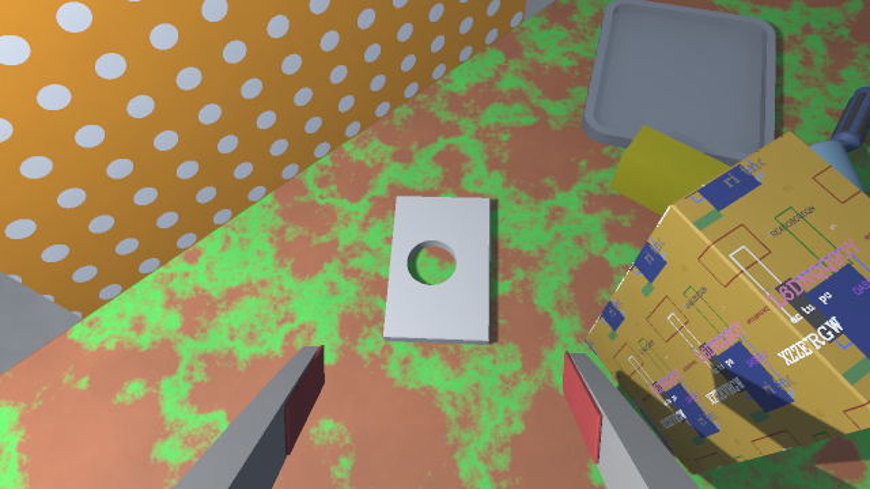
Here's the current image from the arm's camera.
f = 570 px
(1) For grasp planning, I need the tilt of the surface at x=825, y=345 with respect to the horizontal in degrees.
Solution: 0
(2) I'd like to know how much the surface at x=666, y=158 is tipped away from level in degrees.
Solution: 0
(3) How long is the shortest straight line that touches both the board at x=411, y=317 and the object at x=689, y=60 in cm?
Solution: 8.5
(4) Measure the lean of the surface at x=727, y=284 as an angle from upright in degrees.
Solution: 0
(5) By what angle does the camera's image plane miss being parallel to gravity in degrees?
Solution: 63
